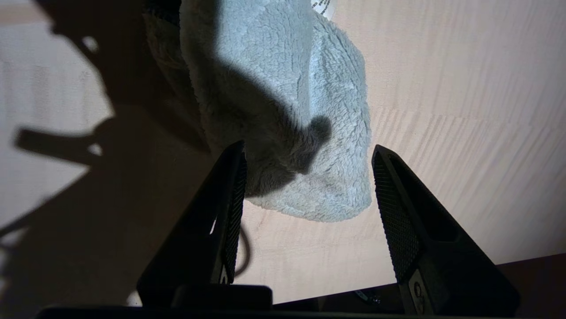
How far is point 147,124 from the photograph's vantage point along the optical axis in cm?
17.0

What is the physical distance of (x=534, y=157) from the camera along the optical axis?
0.350 metres

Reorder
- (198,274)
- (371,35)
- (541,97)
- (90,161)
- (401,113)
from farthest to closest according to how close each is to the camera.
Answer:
(541,97) > (401,113) > (371,35) > (90,161) > (198,274)

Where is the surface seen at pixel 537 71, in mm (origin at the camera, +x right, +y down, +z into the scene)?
(253, -92, 283)

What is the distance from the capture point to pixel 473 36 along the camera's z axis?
23.3 cm

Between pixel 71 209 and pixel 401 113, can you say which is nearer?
pixel 71 209

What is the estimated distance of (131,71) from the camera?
15.5 cm

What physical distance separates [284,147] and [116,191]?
0.363ft

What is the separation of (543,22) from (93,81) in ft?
1.184

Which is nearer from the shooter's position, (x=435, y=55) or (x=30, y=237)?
(x=30, y=237)

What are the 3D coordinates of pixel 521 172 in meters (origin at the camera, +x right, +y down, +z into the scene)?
(0.296, 0.010, 0.354)

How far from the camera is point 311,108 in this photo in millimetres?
155

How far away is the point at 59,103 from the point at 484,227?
18.12 inches

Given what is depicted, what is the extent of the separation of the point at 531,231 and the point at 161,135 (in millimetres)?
536

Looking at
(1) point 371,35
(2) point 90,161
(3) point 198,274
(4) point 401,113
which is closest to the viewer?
(3) point 198,274

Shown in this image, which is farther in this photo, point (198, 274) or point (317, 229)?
point (317, 229)

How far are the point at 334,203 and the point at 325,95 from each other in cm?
7.9

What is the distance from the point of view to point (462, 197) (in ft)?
1.074

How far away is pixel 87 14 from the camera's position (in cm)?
13.8

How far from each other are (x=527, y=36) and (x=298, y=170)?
10.18 inches

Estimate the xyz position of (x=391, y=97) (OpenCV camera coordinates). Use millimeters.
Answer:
(86, -53, 228)

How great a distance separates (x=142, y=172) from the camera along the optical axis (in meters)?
0.181

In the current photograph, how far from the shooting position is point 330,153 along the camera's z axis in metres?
0.169
